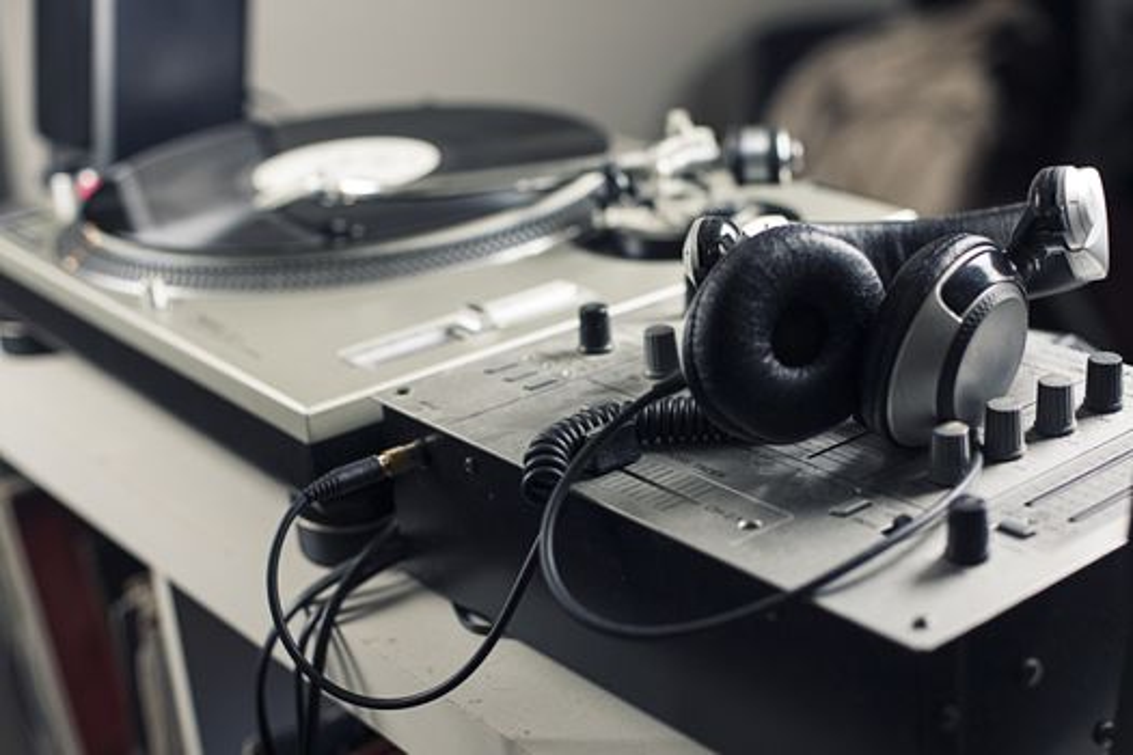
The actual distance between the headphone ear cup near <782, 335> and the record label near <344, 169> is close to 52 cm.
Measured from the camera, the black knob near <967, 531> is 91 cm away.
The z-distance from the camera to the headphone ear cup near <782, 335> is 98 cm.
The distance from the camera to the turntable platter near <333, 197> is 137 cm.
